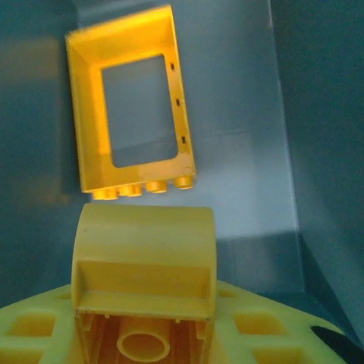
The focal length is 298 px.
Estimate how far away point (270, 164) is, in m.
0.18
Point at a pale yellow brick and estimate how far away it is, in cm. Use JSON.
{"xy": [146, 251], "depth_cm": 6.7}
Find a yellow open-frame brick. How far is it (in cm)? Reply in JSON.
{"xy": [132, 122], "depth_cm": 19.6}
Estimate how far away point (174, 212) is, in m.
0.07
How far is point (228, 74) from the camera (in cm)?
19.0
